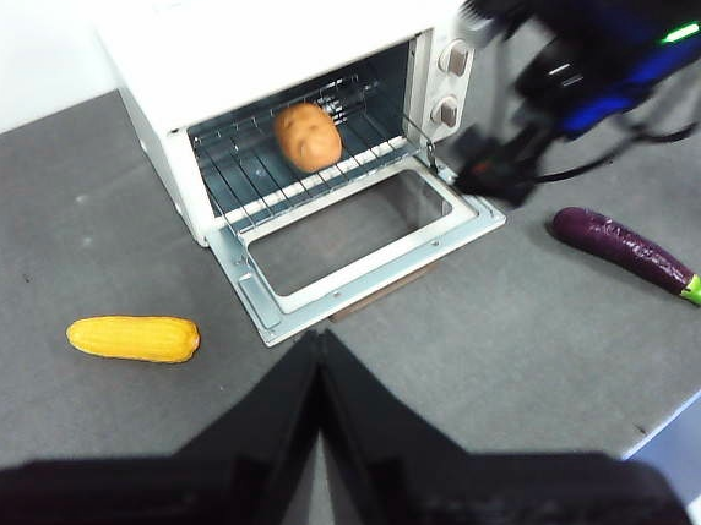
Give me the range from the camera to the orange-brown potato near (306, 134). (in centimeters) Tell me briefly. The orange-brown potato near (306, 134) appears at a camera distance of 61.9 cm.
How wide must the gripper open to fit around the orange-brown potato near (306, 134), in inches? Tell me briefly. The orange-brown potato near (306, 134) is roughly 2.6 in across.
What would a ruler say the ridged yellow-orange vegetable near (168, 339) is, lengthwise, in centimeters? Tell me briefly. The actual length of the ridged yellow-orange vegetable near (168, 339) is close to 13.5 cm.
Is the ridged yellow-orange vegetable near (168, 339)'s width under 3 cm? No
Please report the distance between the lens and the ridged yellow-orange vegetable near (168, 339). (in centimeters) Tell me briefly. The ridged yellow-orange vegetable near (168, 339) has a depth from the camera of 54.6 cm.
